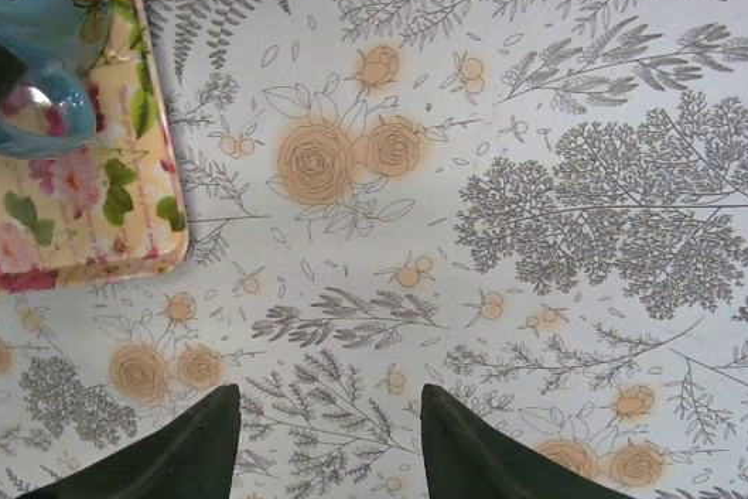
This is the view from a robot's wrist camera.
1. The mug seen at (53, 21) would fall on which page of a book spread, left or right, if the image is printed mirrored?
right
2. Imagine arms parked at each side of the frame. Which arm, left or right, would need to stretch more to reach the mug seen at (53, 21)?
right
